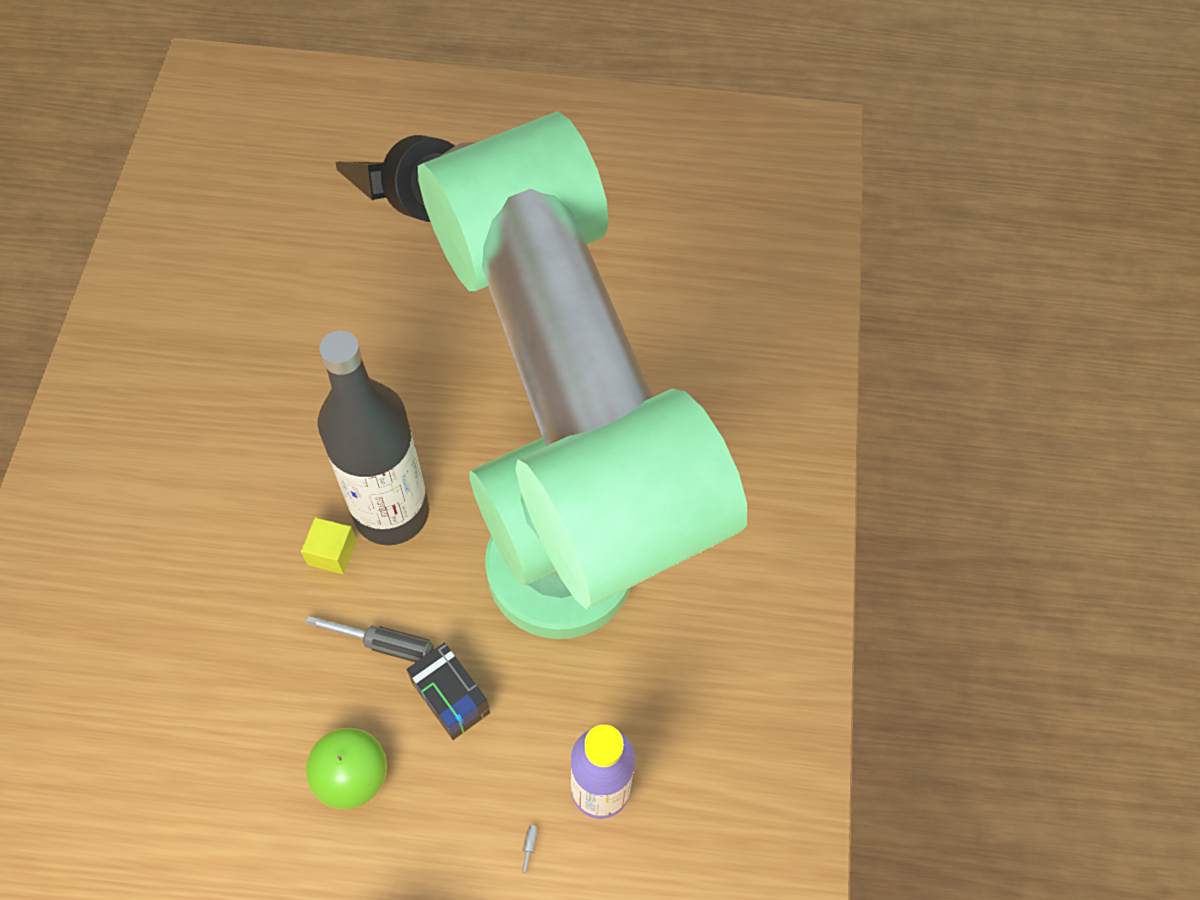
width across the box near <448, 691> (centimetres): 4.4
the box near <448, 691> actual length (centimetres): 7.6
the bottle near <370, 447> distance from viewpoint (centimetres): 102.8
